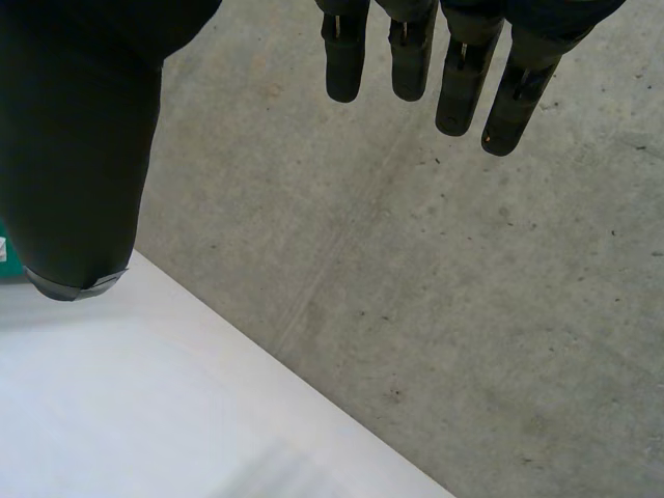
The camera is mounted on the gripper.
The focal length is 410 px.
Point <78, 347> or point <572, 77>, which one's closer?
point <78, 347>

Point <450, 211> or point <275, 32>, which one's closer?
point <450, 211>

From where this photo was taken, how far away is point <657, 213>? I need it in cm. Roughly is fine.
55 cm

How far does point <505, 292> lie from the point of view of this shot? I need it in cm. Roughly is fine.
60 cm

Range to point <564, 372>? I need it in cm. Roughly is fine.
57 cm

